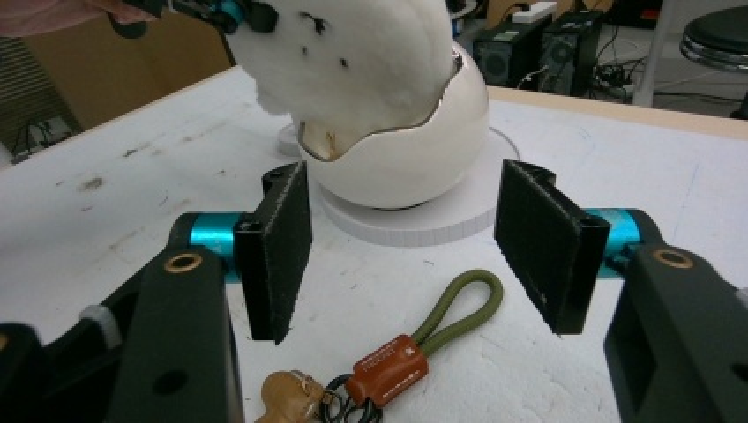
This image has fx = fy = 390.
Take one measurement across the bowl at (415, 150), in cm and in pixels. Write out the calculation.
Physical size ~ 11.7 cm
Opposite edges: (331, 191), (487, 94)
Size in pixels = sqrt((487 - 331)**2 + (191 - 94)**2) = 184 px
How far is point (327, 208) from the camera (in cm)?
30.0
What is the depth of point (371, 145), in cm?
21.4
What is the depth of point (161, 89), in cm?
177.8
